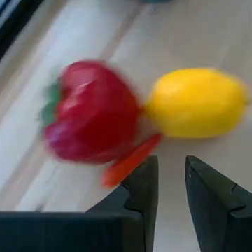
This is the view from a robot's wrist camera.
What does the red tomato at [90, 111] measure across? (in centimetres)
5.0 cm
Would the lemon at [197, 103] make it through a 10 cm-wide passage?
yes
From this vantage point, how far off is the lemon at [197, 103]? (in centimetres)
13.7 cm
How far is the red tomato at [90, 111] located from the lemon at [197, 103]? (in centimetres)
6.3 cm
